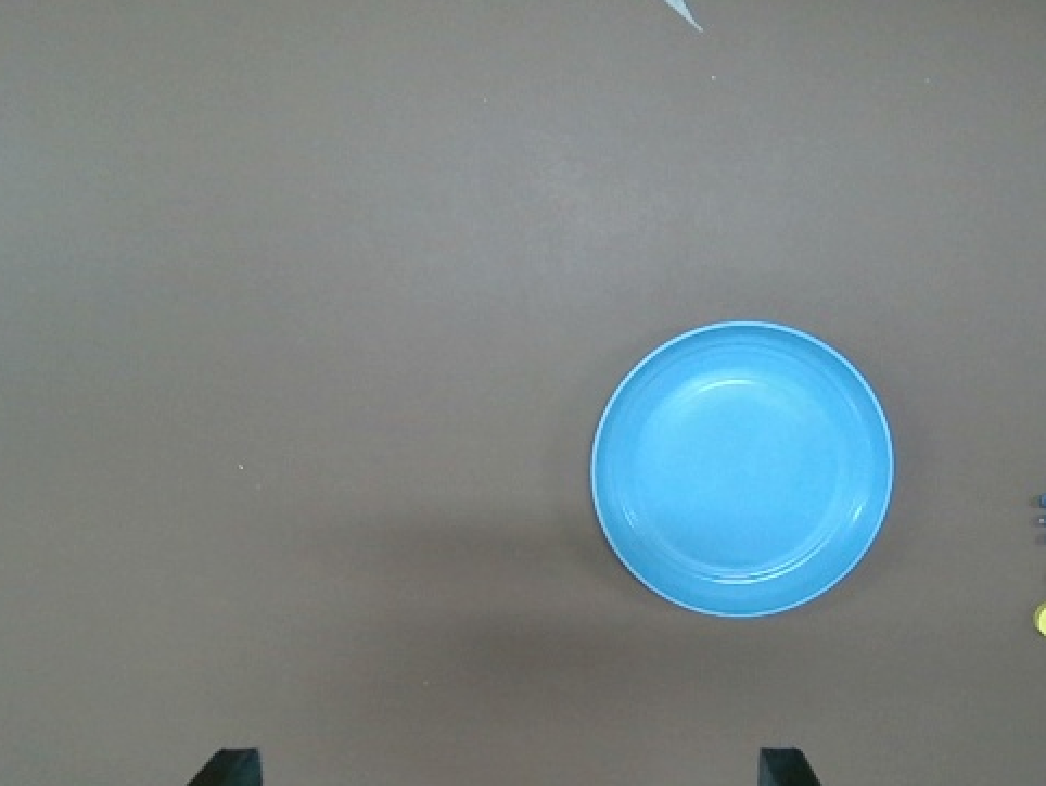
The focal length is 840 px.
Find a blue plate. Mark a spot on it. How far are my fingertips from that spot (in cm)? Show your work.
Where the fingertips would meet: at (513, 768), depth ≈ 16.4 cm
Blue plate: at (745, 441), depth ≈ 56.5 cm
Ahead = object depth - fingertip depth = 56.5 - 16.4 = 40.1 cm
Right of the fingertips ≈ 13.0 cm
Down from the fingertips ≈ -6.8 cm
Straight-line distance = √(ahead² + right² + down²) = √(40.1² + 13.0² + (-6.8)²) = 42.7 cm
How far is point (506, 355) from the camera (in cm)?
57.2
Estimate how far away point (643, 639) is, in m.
0.591
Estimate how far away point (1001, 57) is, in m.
0.538
